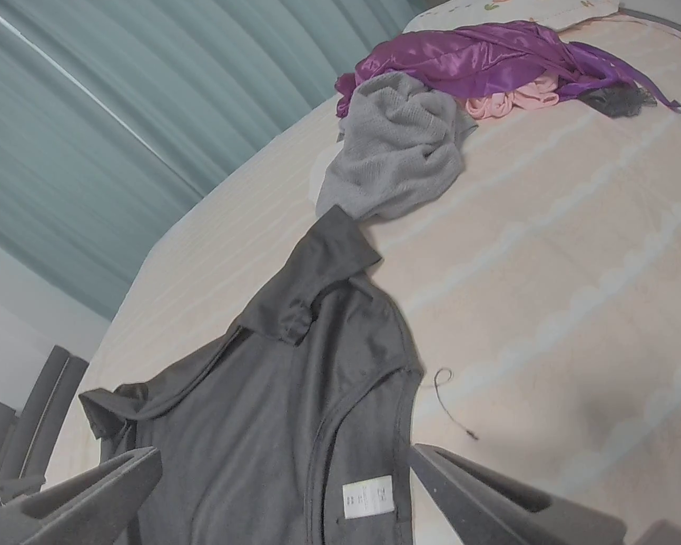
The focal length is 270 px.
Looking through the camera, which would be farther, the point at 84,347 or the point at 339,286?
the point at 84,347

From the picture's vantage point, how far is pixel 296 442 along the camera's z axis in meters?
0.170

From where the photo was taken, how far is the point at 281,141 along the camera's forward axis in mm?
965

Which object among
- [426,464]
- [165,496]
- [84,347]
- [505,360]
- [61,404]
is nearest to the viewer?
[426,464]

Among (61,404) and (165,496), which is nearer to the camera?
(165,496)

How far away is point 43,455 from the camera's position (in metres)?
0.883

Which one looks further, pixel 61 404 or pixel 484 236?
pixel 61 404

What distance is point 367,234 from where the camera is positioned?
0.993 ft

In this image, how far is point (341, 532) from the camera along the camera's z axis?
0.392 feet

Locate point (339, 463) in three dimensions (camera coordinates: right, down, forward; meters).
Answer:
(0.004, 0.124, 0.154)

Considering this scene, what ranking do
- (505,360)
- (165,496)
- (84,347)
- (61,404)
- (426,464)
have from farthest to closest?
(84,347)
(61,404)
(165,496)
(505,360)
(426,464)

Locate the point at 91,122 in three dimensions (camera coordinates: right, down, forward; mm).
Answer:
(-1281, -902, 1022)

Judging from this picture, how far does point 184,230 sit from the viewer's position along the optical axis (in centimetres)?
96.9

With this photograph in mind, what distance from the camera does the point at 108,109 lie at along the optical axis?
1.019 metres

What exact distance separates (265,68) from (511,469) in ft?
5.129

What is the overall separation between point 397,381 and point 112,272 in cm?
227.3

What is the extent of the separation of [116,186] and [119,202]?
0.113 m

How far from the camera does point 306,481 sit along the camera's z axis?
150 millimetres

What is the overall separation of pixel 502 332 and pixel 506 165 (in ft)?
0.625

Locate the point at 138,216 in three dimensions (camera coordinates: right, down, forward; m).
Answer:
(-1.246, -0.407, 1.431)

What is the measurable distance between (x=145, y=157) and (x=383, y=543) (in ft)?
5.796

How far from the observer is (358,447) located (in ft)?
0.513
